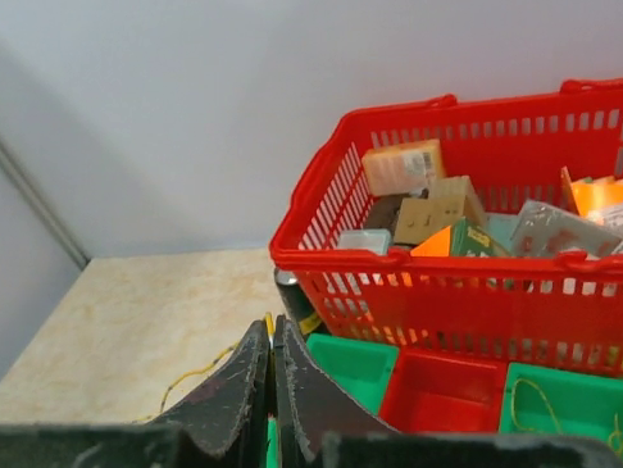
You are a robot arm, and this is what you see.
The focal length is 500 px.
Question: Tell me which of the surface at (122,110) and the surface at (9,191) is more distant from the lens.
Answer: The surface at (9,191).

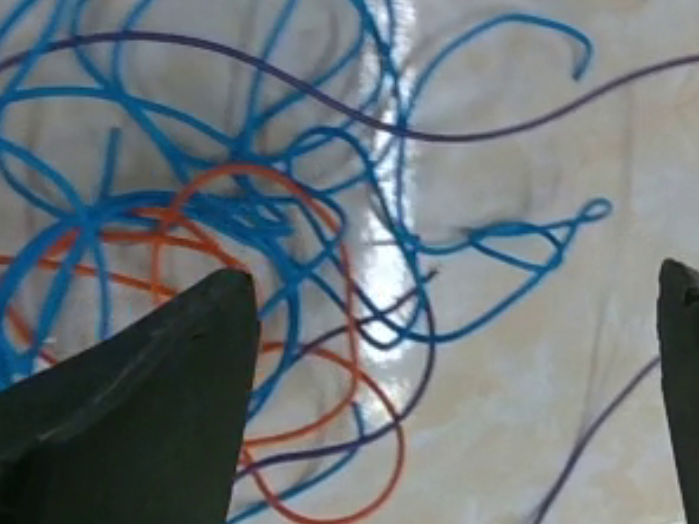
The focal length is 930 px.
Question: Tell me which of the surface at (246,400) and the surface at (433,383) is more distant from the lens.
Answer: The surface at (433,383).

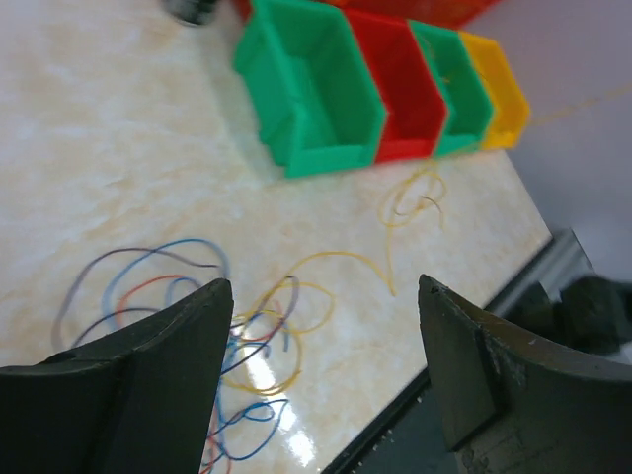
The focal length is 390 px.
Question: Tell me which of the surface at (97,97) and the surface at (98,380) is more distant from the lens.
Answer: The surface at (97,97).

